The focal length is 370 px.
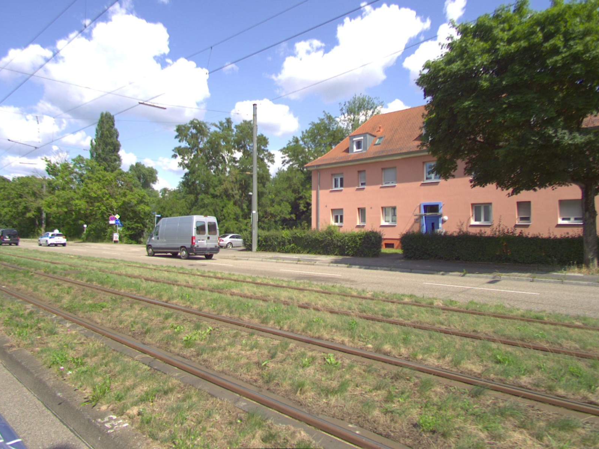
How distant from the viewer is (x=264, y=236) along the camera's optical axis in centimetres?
2664

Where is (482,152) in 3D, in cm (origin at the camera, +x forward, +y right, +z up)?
(1812, 860, 329)

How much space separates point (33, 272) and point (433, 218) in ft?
76.1

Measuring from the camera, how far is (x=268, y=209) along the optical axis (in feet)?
170

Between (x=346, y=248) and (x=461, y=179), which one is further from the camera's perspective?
(x=461, y=179)

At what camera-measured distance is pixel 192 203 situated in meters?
47.7

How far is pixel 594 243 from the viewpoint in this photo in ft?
46.6

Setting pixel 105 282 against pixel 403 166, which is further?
pixel 403 166

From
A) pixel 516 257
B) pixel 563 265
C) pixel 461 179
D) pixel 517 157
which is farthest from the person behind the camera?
pixel 461 179

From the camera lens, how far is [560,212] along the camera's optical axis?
2189cm

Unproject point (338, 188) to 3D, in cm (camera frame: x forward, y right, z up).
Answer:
(3100, 320, 287)

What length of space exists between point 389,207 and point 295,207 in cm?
3547

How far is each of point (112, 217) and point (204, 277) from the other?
39408mm

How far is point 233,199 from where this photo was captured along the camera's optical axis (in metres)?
59.8

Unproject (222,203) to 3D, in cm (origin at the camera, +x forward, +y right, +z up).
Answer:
(4974, -1030, 274)

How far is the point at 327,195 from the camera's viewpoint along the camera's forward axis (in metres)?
31.3

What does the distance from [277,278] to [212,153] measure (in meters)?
39.4

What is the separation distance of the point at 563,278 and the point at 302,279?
870 cm

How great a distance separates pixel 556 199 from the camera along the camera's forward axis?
21734 mm

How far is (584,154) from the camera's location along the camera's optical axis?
46.7ft

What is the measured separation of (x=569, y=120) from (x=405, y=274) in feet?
23.8

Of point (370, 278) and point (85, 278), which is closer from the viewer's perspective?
point (85, 278)

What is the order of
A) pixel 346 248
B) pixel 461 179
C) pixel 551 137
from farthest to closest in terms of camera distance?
pixel 461 179 > pixel 346 248 > pixel 551 137
